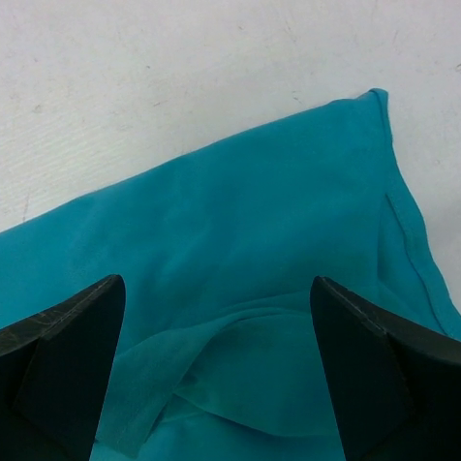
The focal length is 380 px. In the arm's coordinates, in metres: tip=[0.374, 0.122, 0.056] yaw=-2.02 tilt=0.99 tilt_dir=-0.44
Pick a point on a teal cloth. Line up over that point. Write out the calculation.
Teal cloth: pixel (218, 237)
Spot straight below the gripper: (213, 279)
Gap right in the image ≈ 0.002 m
Gap up in the image ≈ 0.021 m
Image right, in the arm's axes = (cos(yaw), sin(yaw)) = (cos(-2.02), sin(-2.02)) = (-0.434, -0.901)
Image up, in the arm's axes = (-sin(yaw), cos(yaw)) = (0.901, -0.434)
Move = gap right × image right + gap up × image up = 0.002 × (-0.434, -0.901) + 0.021 × (0.901, -0.434) = (0.018, -0.011) m
Goal = tip + move = (0.374, 0.122) + (0.018, -0.011) = (0.392, 0.111) m
Distance to move = √(0.018² + (-0.011)²) = 0.021 m
Already lined up (within 0.02 m)? 0.021 ≥ 0.02, so no
